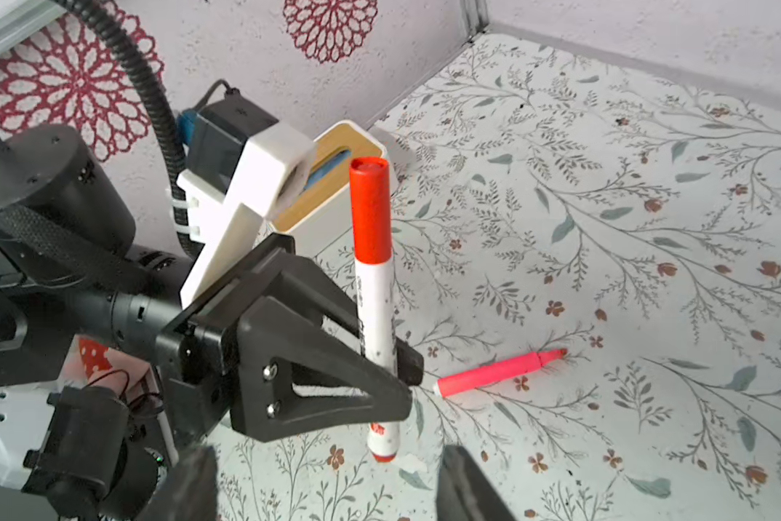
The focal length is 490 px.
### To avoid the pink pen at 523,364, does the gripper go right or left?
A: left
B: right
A: left

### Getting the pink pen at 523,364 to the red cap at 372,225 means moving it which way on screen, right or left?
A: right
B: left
B: left

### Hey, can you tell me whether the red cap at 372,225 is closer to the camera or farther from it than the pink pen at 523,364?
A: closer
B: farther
A: closer

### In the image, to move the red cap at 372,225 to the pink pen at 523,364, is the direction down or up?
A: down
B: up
A: down

